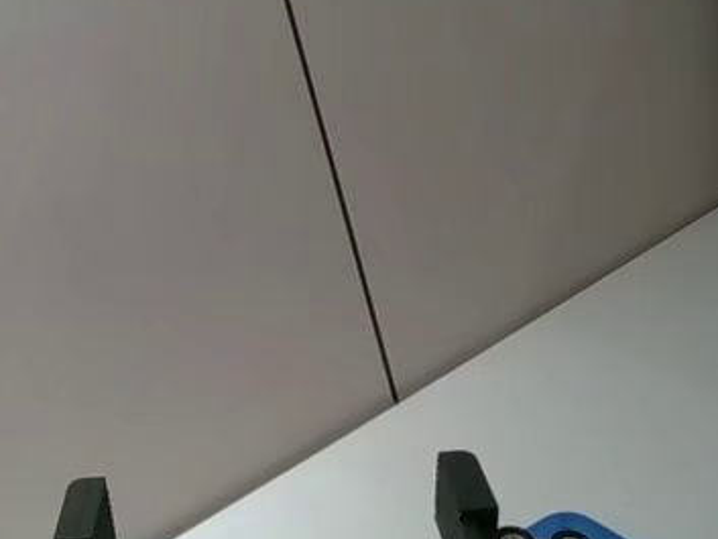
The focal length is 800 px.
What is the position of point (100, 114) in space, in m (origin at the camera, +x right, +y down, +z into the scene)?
(-0.152, -0.091, 0.454)

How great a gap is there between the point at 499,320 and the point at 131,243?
323mm

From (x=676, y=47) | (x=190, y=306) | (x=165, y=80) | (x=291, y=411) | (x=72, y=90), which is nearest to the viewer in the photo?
(x=72, y=90)

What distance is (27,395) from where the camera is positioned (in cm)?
45.8

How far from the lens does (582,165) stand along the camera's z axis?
0.69 metres

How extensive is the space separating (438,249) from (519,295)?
9.9 centimetres

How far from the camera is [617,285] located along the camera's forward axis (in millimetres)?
702

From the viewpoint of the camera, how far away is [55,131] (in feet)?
1.45

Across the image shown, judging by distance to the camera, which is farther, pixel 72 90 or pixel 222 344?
pixel 222 344

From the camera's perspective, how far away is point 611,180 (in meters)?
0.71

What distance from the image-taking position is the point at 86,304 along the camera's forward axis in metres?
0.47

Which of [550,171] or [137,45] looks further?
[550,171]

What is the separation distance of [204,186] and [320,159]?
3.47 inches

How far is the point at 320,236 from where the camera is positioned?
561 mm

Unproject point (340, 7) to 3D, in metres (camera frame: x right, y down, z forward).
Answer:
(-0.012, -0.177, 0.533)

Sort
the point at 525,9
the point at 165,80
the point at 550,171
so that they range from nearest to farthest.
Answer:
1. the point at 165,80
2. the point at 525,9
3. the point at 550,171

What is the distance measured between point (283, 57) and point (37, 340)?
0.779ft

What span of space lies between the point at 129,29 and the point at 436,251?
286mm

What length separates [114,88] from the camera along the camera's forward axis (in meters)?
0.46

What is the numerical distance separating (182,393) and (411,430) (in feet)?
0.54

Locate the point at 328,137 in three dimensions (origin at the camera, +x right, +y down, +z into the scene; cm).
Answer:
(-2.2, -9.1, 55.0)

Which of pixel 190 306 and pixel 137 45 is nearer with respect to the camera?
pixel 137 45

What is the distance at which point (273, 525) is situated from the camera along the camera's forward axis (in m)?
0.51
